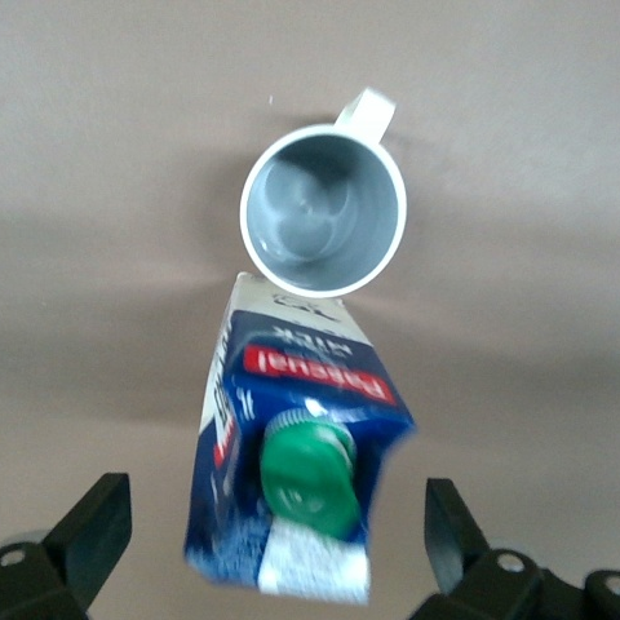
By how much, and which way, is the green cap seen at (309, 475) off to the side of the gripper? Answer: right by 1.0 cm
